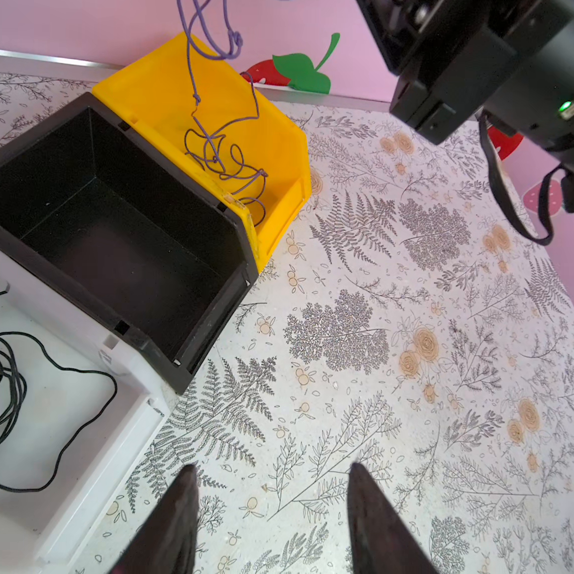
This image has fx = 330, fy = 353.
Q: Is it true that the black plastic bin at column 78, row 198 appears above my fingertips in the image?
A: Yes.
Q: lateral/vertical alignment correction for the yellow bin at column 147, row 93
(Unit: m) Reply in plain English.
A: Slide 0.106 m left and 0.100 m up.
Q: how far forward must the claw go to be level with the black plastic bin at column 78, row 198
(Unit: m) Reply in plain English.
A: Approximately 0.237 m.
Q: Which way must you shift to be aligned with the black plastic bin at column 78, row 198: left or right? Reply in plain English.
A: My answer: left.
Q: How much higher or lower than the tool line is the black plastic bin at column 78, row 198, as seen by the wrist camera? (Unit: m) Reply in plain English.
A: 0.023 m up in the tool frame.
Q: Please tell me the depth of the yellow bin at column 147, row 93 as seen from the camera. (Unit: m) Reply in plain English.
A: The yellow bin at column 147, row 93 sits about 0.289 m away.
